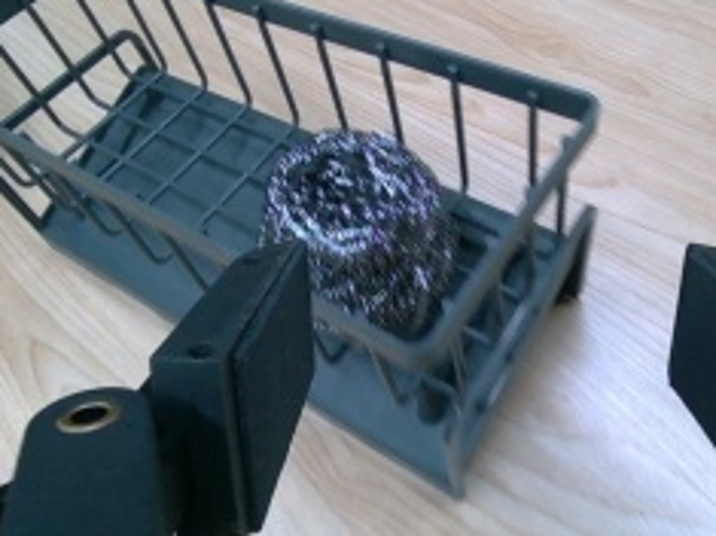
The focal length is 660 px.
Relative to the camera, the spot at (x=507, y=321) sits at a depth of 8.5 in.
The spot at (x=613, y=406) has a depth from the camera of 9.0 in.
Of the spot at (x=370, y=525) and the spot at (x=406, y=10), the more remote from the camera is the spot at (x=406, y=10).
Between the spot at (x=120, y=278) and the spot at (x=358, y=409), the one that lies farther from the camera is the spot at (x=120, y=278).
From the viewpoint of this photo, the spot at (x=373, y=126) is 13.2 in away.
